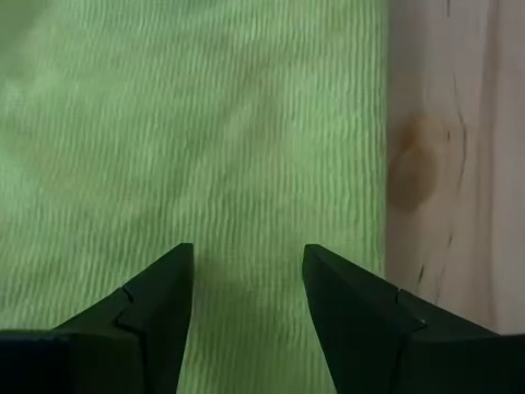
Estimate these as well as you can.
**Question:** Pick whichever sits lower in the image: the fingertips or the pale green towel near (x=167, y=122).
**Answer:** The fingertips are lower in the image.

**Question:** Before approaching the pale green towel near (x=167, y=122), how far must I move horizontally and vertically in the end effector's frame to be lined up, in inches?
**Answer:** You'd move 1.1 inches left and 1.5 inches up.

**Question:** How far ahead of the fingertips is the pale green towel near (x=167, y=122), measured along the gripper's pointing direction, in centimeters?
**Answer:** 2.8 centimeters.

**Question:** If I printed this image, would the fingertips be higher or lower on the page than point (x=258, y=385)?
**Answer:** In the image, the fingertips appear higher than point (x=258, y=385).

